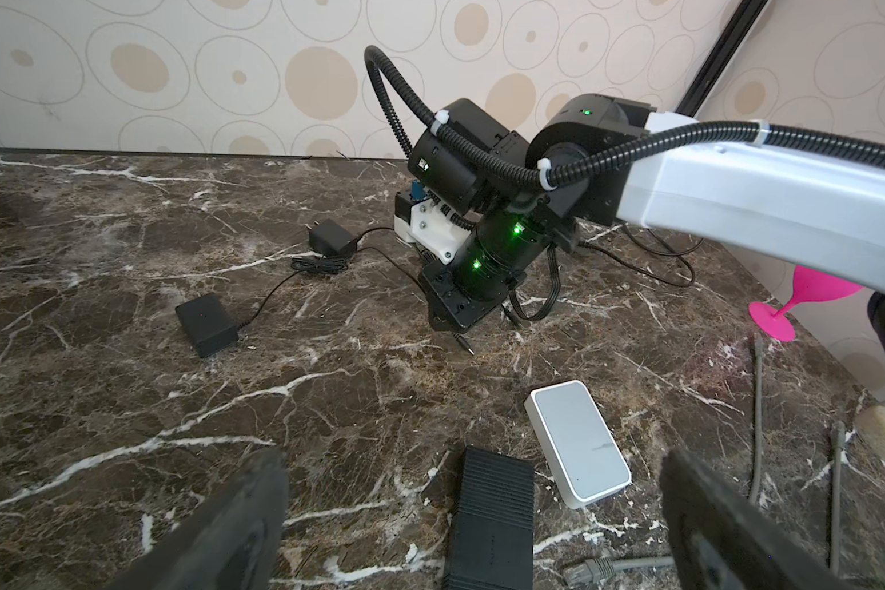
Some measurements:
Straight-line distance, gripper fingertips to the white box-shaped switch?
Around 13.1 in
